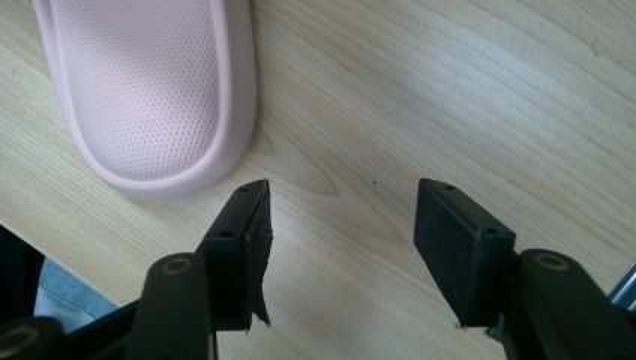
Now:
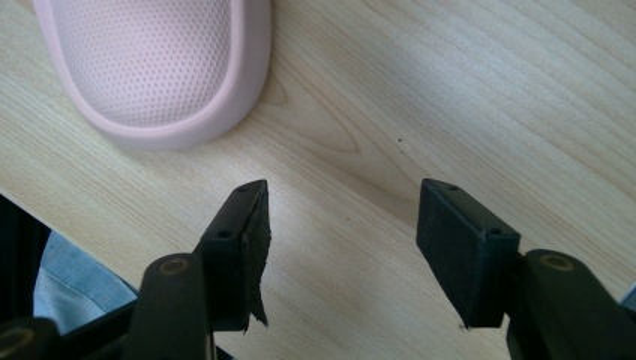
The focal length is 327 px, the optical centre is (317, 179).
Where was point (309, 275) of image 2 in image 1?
[296, 306]
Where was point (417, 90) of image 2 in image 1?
[388, 138]
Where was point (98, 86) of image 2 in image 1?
[105, 147]
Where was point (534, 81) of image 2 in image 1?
[493, 128]
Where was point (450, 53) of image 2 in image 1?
[416, 105]
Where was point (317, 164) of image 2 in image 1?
[300, 205]
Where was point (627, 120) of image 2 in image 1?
[577, 161]
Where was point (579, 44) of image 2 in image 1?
[530, 95]
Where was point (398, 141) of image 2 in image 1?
[372, 184]
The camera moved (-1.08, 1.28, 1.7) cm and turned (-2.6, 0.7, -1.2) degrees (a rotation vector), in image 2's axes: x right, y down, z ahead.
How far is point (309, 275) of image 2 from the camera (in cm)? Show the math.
Same point in image 1: (296, 306)
Lens distortion: small
With the camera's turn undone = (296, 306) rotated by (2.6, -0.7, 1.2) degrees = (290, 289)
Shift in x = 290 - 309 = -19 px
Pixels from centre = 290 - 317 = -27 px
Depth = (focal length · move right - pixels from centre · move ahead) / shift = (327 · (-1.08) - (-27) · 1.7) / (-19) = (-353.16 - (-45.9)) / (-19) = -307.26 / (-19) = 16.2 cm
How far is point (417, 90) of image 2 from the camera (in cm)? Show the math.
Same point in image 1: (388, 138)
Lens distortion: small
With the camera's turn undone = (388, 138) rotated by (2.6, -0.7, 1.2) degrees = (385, 124)
Shift in y = 124 - 90 = 34 px
Pixels from centre = 124 - 179 = -55 px
Depth = (focal length · move down - pixels from centre · move ahead) / shift = (327 · 1.28 - (-55) · 1.7) / 34 = (418.56 - (-93.5)) / 34 = 512.06 / 34 = 15.1 cm
